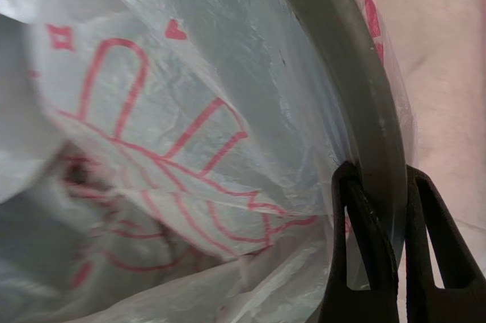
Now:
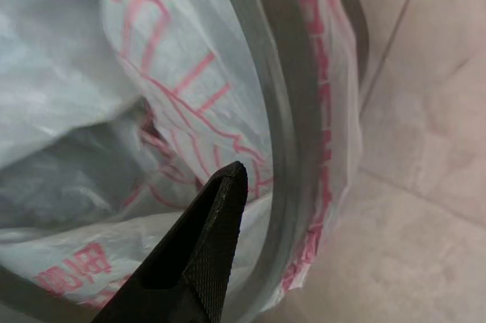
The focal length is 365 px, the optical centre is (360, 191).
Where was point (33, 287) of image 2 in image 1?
out of view
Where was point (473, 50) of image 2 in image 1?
[434, 47]
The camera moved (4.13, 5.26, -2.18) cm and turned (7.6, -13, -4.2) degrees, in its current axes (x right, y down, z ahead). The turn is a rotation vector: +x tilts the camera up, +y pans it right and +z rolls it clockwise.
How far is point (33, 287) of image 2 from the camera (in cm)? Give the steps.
In image 1: out of view, so can't triangulate
Estimated depth ≈ 18.9 cm
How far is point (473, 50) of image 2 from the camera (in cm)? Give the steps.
In image 1: (434, 47)
Lens distortion: small
Corrected for the turn = (434, 47) rotated by (-7.6, 13, 4.2) degrees = (530, 101)
Parallax in x = 530 − 473 = 57 px
Pixels from centre = 530 − 360 = 170 px
Depth = (focal length × move right − pixels from centre × move ahead) / parallax = (365 × 4.13 − 170 × (-2.18)) / 57 = (1507.45 − (-370.6)) / 57 = 1878.05 / 57 = 32.9 cm
